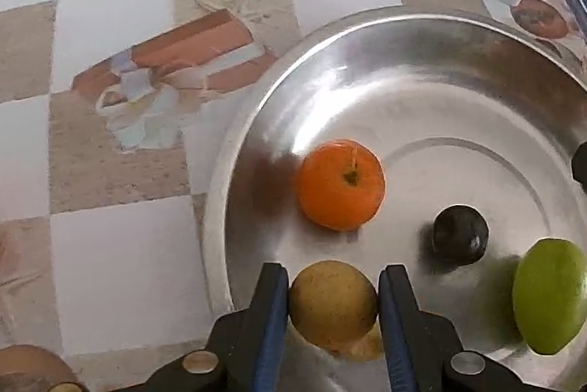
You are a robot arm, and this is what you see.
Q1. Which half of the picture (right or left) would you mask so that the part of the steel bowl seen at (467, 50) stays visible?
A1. left

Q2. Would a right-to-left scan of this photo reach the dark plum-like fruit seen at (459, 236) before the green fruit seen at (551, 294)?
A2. no

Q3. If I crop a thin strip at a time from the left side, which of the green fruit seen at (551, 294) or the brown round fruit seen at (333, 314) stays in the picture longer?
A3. the green fruit

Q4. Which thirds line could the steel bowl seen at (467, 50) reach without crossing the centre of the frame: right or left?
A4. right

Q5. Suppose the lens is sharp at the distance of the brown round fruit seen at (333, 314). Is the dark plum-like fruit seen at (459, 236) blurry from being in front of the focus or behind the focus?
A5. behind the focus

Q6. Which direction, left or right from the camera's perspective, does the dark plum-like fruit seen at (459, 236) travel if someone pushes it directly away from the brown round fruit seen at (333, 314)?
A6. right

